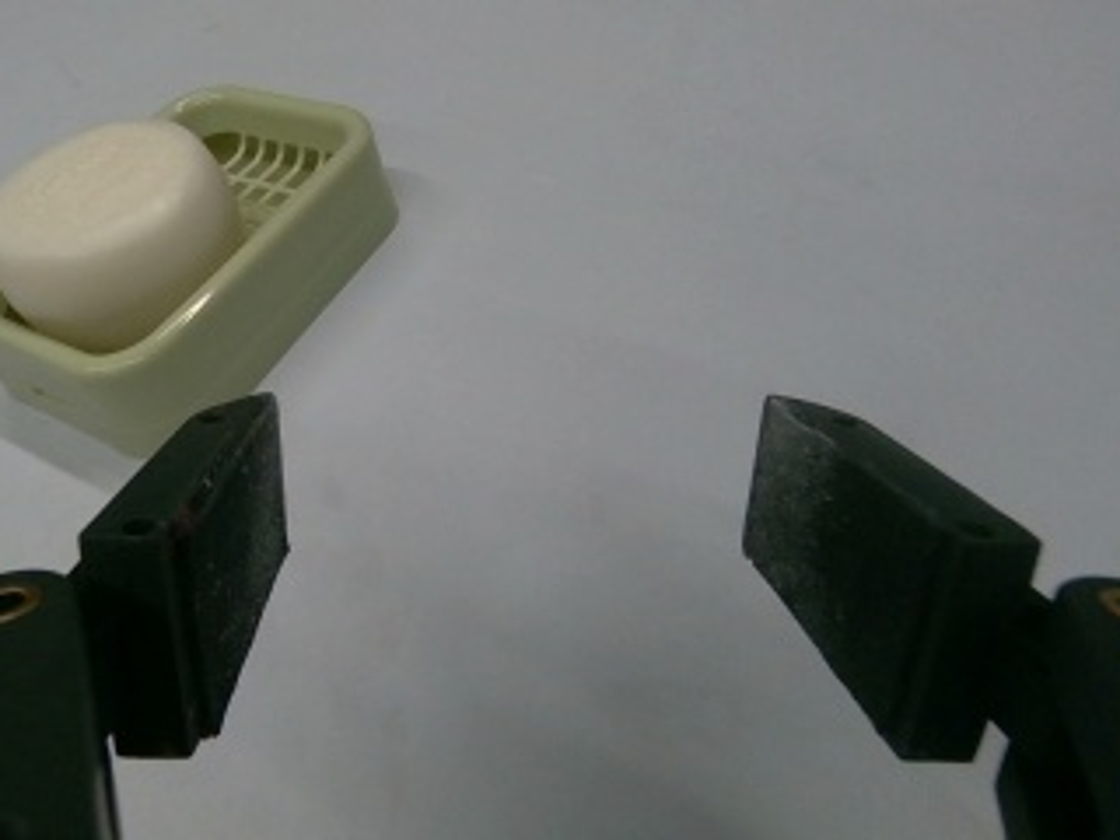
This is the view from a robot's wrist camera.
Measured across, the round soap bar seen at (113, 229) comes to 6.5 centimetres.
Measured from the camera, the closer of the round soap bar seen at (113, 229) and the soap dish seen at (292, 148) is the round soap bar.
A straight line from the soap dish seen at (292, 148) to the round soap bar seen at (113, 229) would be 8.8 centimetres long.
